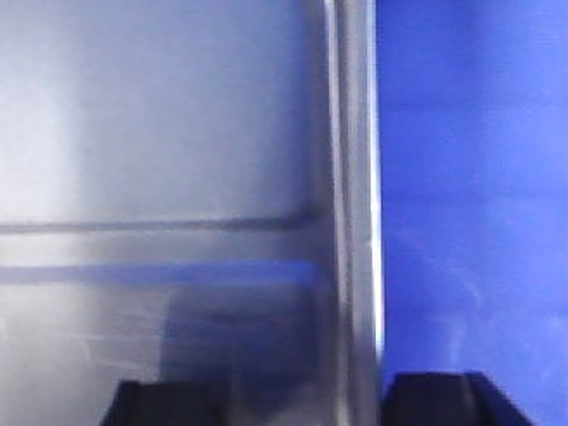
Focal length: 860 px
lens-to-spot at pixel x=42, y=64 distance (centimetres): 12.5
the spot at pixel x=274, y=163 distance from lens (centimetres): 12.2
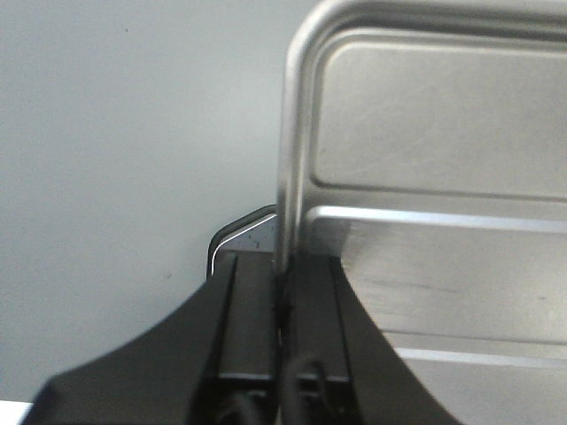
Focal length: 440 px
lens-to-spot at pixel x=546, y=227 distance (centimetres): 11.9
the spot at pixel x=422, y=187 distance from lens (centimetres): 11.2
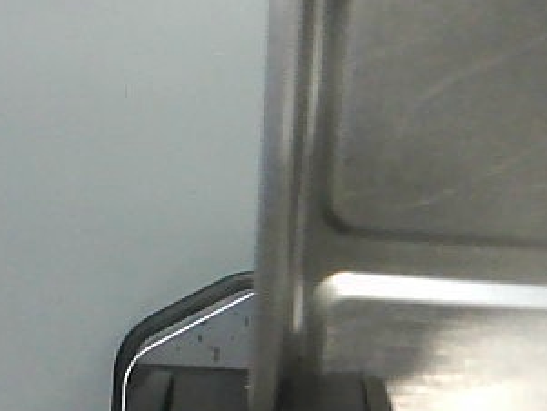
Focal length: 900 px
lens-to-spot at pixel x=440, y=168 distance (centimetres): 12.7
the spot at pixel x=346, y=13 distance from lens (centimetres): 12.9
